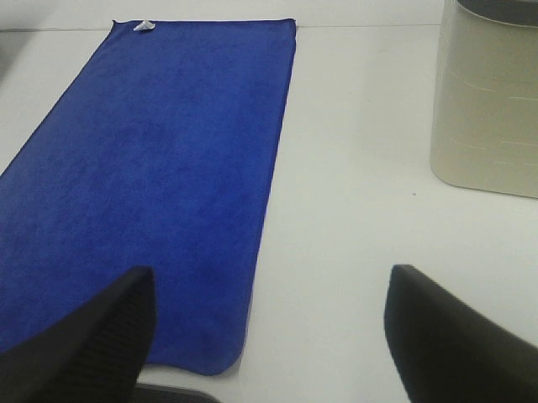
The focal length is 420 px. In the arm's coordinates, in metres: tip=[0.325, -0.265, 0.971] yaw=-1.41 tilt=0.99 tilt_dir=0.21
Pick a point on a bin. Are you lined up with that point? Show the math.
Bin: at (487, 101)
Going straight down, the gripper lands: below the image
Offset right in the image ≈ 0.180 m
Offset up in the image ≈ 0.222 m
Image right, in the arm's axes = (cos(yaw), sin(yaw)) = (cos(-1.41), sin(-1.41)) = (0.160, -0.987)
Image up, in the arm's axes = (-sin(yaw), cos(yaw)) = (0.987, 0.160)
Move = offset right * image right + offset up * image up = 0.180 * (0.160, -0.987) + 0.222 * (0.987, 0.160) = (0.248, -0.142) m
Target = tip + move = (0.325, -0.265) + (0.248, -0.142) = (0.573, -0.407) m
Length of the move = sqrt(0.248^2 + (-0.142)^2) = 0.286 m
Lined up (within 0.02 m)? 0.286 >= 0.02, so no
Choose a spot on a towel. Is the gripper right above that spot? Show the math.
Towel: at (152, 176)
Going straight down, the gripper lands: below the image
Offset right in the image ≈ -0.151 m
Offset up in the image ≈ 0.257 m
Image right, in the arm's axes = (cos(yaw), sin(yaw)) = (cos(-1.41), sin(-1.41)) = (0.160, -0.987)
Image up, in the arm's axes = (-sin(yaw), cos(yaw)) = (0.987, 0.160)
Move = offset right * image right + offset up * image up = -0.151 * (0.160, -0.987) + 0.257 * (0.987, 0.160) = (0.229, 0.190) m
Target = tip + move = (0.325, -0.265) + (0.229, 0.190) = (0.554, -0.075) m
Length of the move = sqrt(0.229^2 + 0.190^2) = 0.298 m
Lined up (within 0.02 m)? 0.298 >= 0.02, so no
